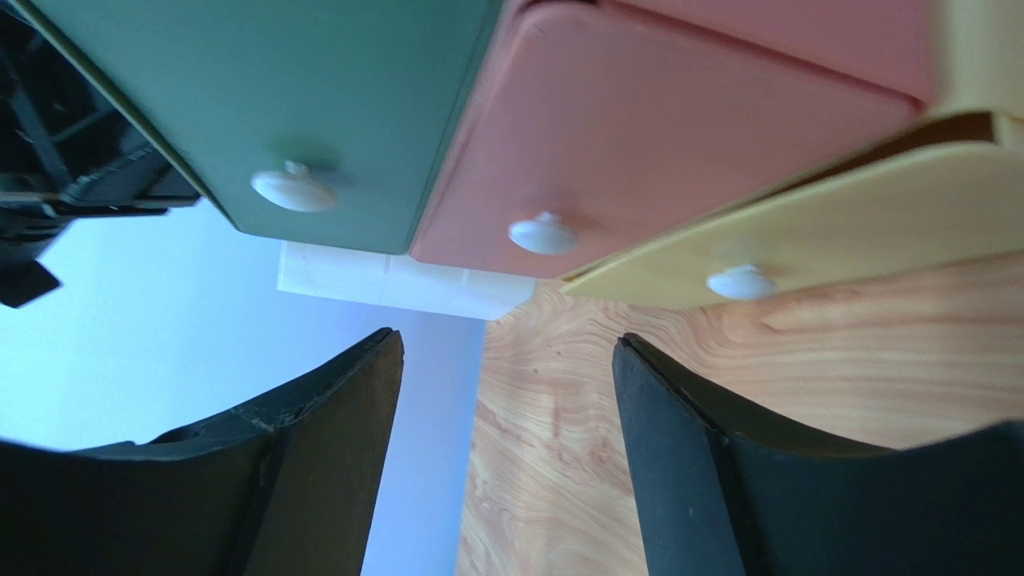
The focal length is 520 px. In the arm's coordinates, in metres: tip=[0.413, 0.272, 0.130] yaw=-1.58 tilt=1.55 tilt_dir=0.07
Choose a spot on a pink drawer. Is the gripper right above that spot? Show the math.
Pink drawer: at (642, 121)
Spot straight below the gripper: (838, 393)
Error right in the picture ≈ 0.075 m, ignoring height (the point only appears left of the landing spot because of the viewpoint)
Error up in the picture ≈ 0.011 m
Picture right, in the arm's axes = (cos(yaw), sin(yaw)) = (cos(-1.58), sin(-1.58)) = (-0.009, -1.000)
Picture up, in the arm's axes = (-sin(yaw), cos(yaw)) = (1.000, -0.009)
Move = error right * picture right + error up * picture up = 0.075 * (-0.009, -1.000) + 0.011 * (1.000, -0.009) = (0.010, -0.075) m
New position = tip + move = (0.413, 0.272) + (0.010, -0.075) = (0.423, 0.197) m
Length of the move = sqrt(0.010^2 + (-0.075)^2) = 0.076 m
Lined up (within 0.02 m)? 0.076 >= 0.02, so no
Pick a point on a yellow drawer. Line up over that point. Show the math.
Yellow drawer: at (918, 209)
Spot straight below the gripper: (838, 393)
Error right in the picture ≈ 0.073 m
Error up in the picture ≈ 0.009 m
Picture right, in the arm's axes = (cos(yaw), sin(yaw)) = (cos(-1.58), sin(-1.58)) = (-0.009, -1.000)
Picture up, in the arm's axes = (-sin(yaw), cos(yaw)) = (1.000, -0.009)
Move = error right * picture right + error up * picture up = 0.073 * (-0.009, -1.000) + 0.009 * (1.000, -0.009) = (0.008, -0.073) m
New position = tip + move = (0.413, 0.272) + (0.008, -0.073) = (0.421, 0.199) m
Length of the move = sqrt(0.008^2 + (-0.073)^2) = 0.073 m
Lined up to begin with (within 0.02 m)? 0.073 >= 0.02, so no
